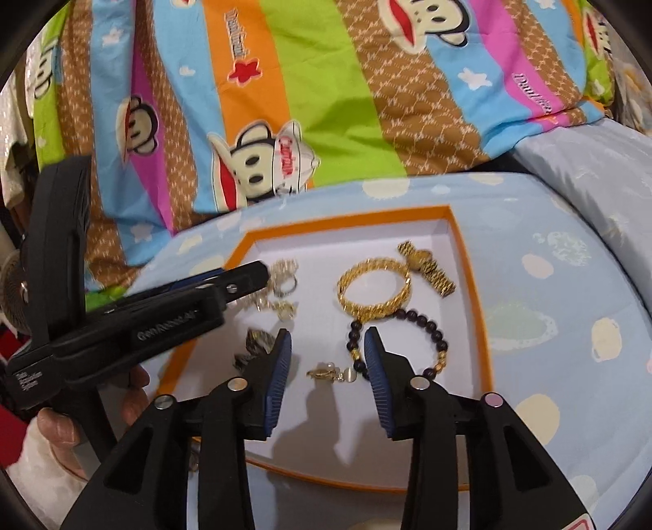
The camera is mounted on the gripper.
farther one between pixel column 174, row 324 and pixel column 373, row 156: pixel column 373, row 156
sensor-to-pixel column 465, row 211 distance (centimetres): 23
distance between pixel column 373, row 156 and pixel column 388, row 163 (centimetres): 3
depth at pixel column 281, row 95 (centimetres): 38
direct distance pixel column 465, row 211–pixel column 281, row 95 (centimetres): 38
